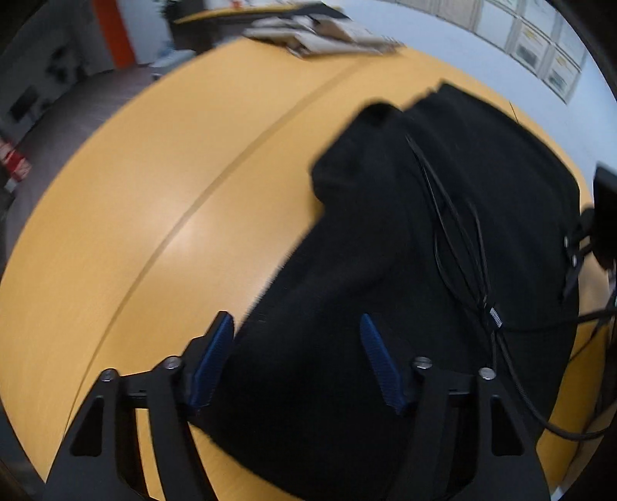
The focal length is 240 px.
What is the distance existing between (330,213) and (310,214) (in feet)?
0.155

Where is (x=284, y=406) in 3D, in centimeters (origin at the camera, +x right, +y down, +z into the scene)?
(-1.2, 9.7, 13.0)

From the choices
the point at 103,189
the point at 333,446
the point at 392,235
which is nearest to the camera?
the point at 333,446

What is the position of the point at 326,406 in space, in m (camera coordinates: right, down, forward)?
(0.016, 0.100, 0.134)

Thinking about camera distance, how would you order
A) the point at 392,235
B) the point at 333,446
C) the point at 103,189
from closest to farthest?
the point at 333,446, the point at 392,235, the point at 103,189

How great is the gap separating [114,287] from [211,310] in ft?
0.448

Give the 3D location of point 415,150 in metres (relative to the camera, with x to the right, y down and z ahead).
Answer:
(0.123, -0.116, 0.223)

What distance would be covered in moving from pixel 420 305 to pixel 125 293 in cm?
30.0

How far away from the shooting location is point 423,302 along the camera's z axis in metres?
0.185

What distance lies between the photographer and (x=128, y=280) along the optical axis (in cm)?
21.5

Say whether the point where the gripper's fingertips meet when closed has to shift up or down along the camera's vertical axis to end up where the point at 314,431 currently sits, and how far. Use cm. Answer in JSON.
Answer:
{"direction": "down", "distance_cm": 8.3}

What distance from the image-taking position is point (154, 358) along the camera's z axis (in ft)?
0.602

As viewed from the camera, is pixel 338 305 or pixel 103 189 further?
pixel 103 189

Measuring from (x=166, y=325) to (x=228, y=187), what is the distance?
0.548 ft

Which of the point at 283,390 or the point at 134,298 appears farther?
the point at 134,298

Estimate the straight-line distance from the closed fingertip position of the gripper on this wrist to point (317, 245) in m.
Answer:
0.074

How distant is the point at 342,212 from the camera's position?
0.195 meters

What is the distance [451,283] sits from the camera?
18.8 centimetres

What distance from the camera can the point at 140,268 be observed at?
22.1 centimetres

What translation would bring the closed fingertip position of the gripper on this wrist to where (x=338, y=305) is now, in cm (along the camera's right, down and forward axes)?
(2.7, 0.2, 4.1)

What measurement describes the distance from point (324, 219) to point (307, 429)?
0.162m

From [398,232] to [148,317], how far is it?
0.252 m

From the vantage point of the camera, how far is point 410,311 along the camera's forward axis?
18.1cm

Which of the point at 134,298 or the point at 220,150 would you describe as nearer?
the point at 134,298

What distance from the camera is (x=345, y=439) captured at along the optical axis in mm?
125

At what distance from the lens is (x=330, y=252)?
0.609 ft

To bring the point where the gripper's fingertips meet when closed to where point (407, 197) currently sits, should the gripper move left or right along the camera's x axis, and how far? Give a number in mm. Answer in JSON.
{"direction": "right", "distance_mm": 100}
